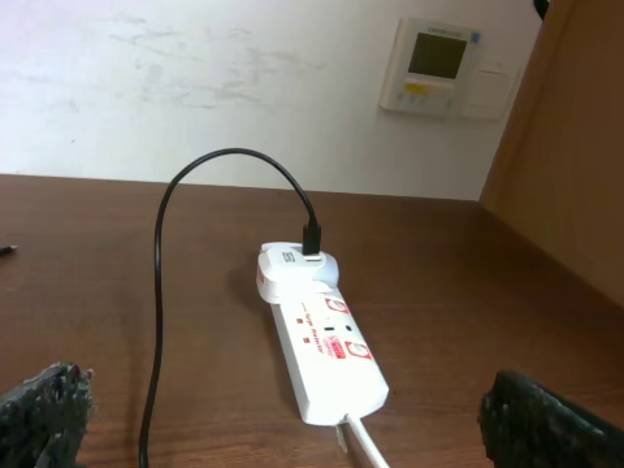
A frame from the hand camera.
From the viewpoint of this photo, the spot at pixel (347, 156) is 66 cm away.
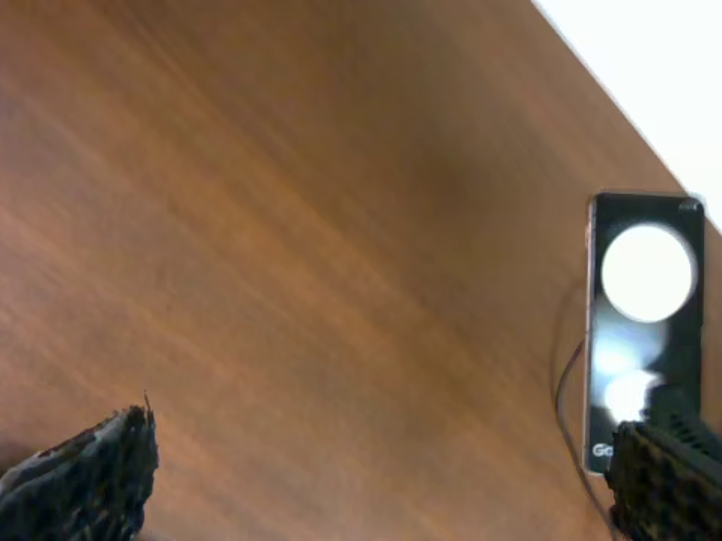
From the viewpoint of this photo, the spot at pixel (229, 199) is 44 cm away.
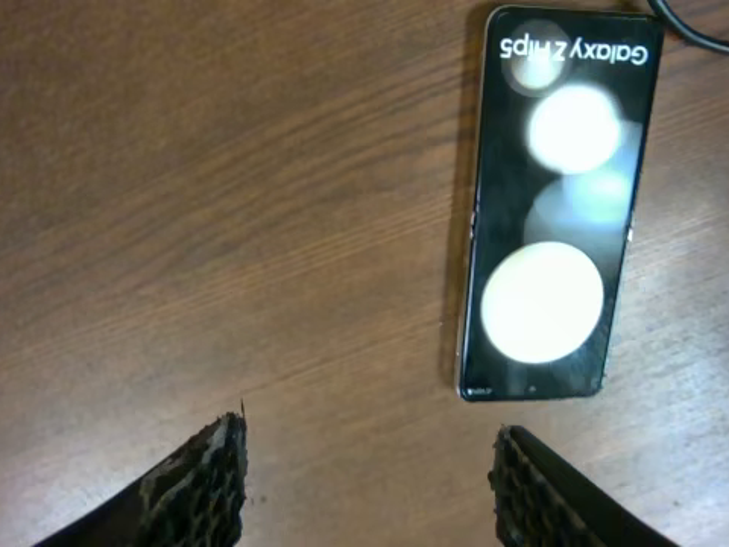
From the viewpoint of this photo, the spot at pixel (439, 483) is 25 cm away.
